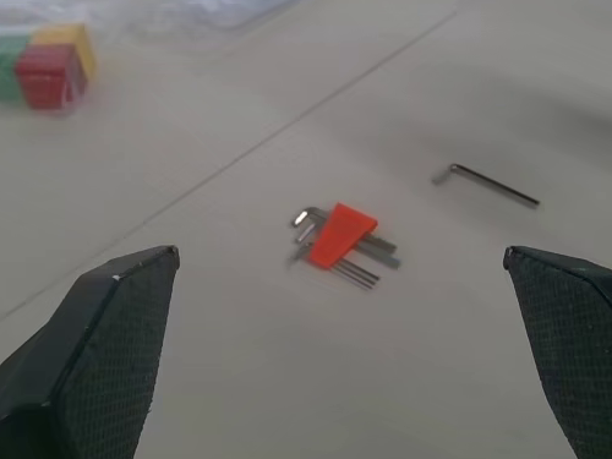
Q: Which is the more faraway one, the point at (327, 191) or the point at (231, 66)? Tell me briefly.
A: Farther: the point at (231, 66)
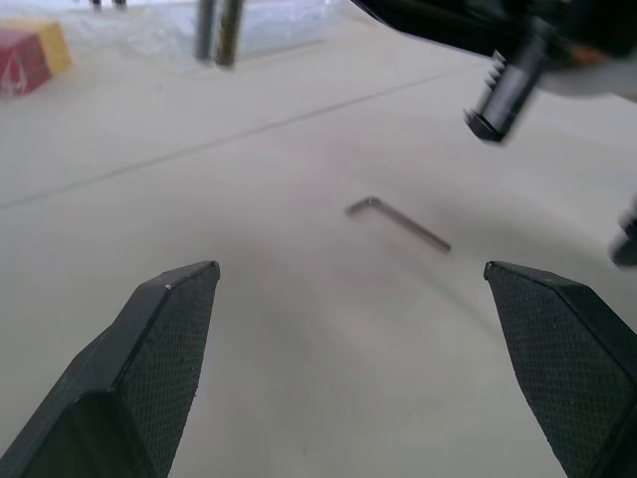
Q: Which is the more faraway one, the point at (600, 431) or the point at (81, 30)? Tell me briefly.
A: Farther: the point at (81, 30)
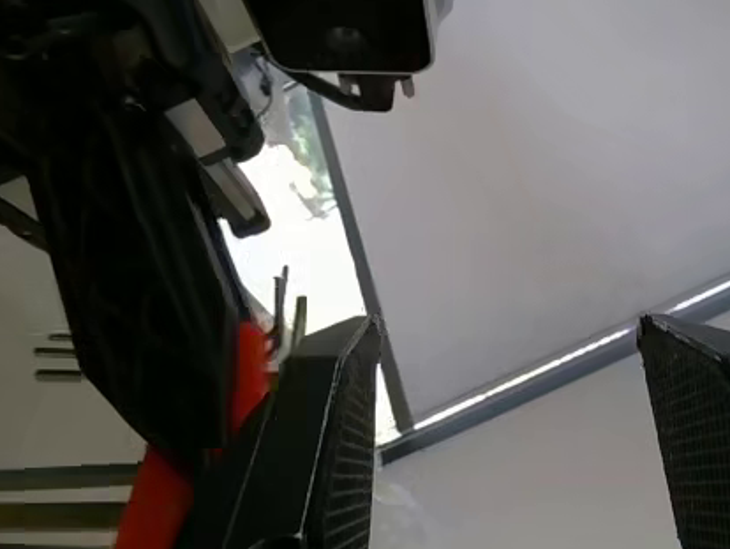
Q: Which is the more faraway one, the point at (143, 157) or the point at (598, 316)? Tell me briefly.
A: Farther: the point at (598, 316)
